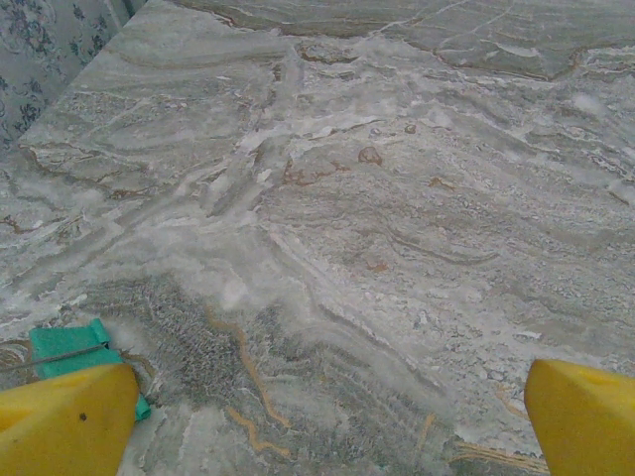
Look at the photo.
(1) farther from camera: the surface at (258,116) than the surface at (191,181)?
Solution: Yes.
(2) i need the depth for the surface at (112,389)
Solution: 0.084 meters.
(3) Is the surface at (510,155) at a shallower depth than the surface at (310,372)?
Solution: No.
(4) Find the distance between the surface at (515,310) and the camera.
Solution: 0.159 meters.
(5) i need the depth for the surface at (266,155)
Solution: 0.229 meters.
